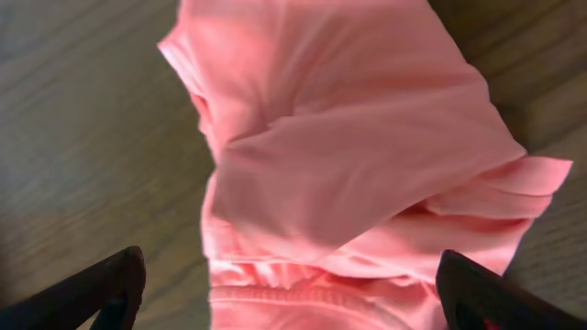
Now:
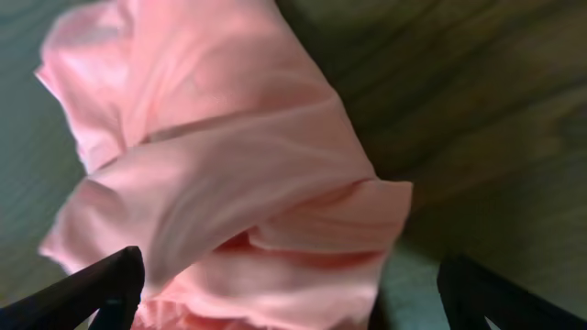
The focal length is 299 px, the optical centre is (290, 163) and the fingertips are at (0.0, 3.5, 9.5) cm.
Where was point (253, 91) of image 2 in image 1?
[401, 69]
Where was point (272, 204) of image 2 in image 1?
[458, 175]
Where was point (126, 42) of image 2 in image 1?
[267, 16]
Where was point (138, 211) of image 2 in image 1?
[309, 178]
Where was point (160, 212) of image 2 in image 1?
[334, 179]
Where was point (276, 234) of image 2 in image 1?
[454, 200]
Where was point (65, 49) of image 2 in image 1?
[202, 18]
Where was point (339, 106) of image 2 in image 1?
[486, 87]
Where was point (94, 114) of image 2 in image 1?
[230, 84]
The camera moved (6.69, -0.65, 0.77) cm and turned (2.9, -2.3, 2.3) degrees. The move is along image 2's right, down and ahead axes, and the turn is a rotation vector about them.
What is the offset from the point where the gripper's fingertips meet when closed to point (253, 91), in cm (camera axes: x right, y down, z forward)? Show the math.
Match in image 1: (401, 69)
Lens distortion: small
With the camera's turn undone = (401, 69) rotated by (-2.9, 2.3, -2.3) degrees = (409, 79)
Shift in x = 409 - 253 = 156 px
Pixels from centre = 409 - 290 = 119 px
Depth = (focal length × move right - pixels from centre × move ahead) / shift = (299 × 6.69 - 119 × 0.77) / 156 = (2000.31 - 91.63) / 156 = 1908.68 / 156 = 12.2 cm
Right of the camera = (x - centre x) × depth / focal length = (253 - 290) × 12.2 / 299 = -1.5 cm
Down from the camera = (y - centre y) × depth / focal length = (91 - 163) × 12.2 / 299 = -2.9 cm
From the fingertips = (right, down, depth) - fingertips = (-1.5, -2.9, 12.2) - (0.0, 3.5, 9.5) = (-1.5, -6.4, 2.7) cm
Between the fingers? no
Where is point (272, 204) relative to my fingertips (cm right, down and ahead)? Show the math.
Match in image 1: (458, 175)
Lens distortion: small
With the camera's turn undone = (458, 175) rotated by (-2.9, 2.3, -2.3) degrees = (475, 183)
Shift in x = 475 - 272 = 203 px
Pixels from centre = 475 - 290 = 185 px
Depth = (focal length × move right - pixels from centre × move ahead) / shift = (299 × 6.69 - 185 × 0.77) / 203 = (2000.31 - 142.45) / 203 = 1857.86 / 203 = 9.2 cm
Right of the camera = (x - centre x) × depth / focal length = (272 - 290) × 9.2 / 299 = -0.6 cm
Down from the camera = (y - centre y) × depth / focal length = (204 - 163) × 9.2 / 299 = 1.3 cm
From the fingertips = (right, down, depth) - fingertips = (-0.6, 1.3, 9.2) - (0.0, 3.5, 9.5) = (-0.6, -2.2, -0.3) cm
Between the fingers? no
